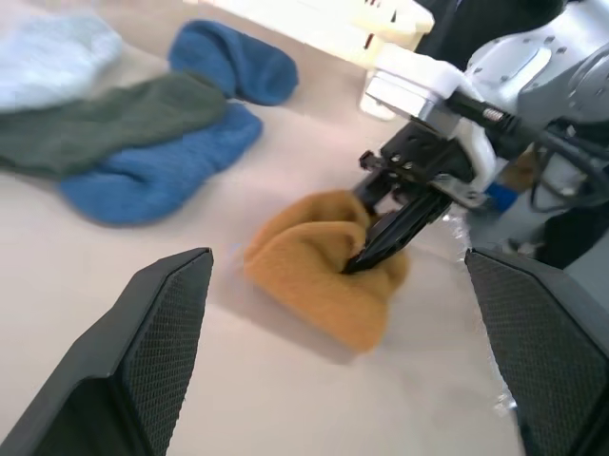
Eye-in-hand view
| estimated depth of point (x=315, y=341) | 7.6 inches. |
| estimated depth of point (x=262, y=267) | 7.6 inches. |
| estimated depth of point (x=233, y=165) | 11.1 inches. |
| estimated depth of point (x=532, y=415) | 2.8 inches. |
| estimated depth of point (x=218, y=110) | 11.8 inches. |
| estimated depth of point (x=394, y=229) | 8.7 inches. |
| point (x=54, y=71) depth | 10.5 inches. |
